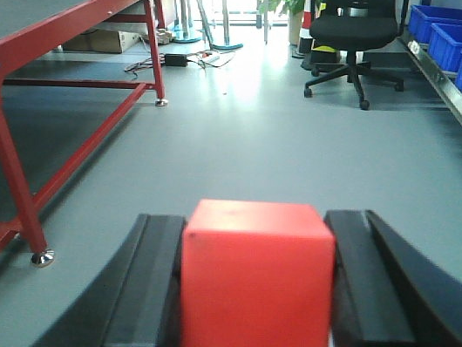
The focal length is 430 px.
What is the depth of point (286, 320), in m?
0.089
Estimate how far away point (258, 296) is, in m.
0.087
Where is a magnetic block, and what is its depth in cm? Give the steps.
Position in the image: (256, 268)
Opposite edges: (181, 273), (332, 273)
Span in pixels = 332 − 181 = 151 px
Actual span ≈ 3.1 cm
Depth = focal length × actual span / span in pixels = 430 × 3.1 / 151 = 8.8 cm
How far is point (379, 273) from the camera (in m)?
0.085
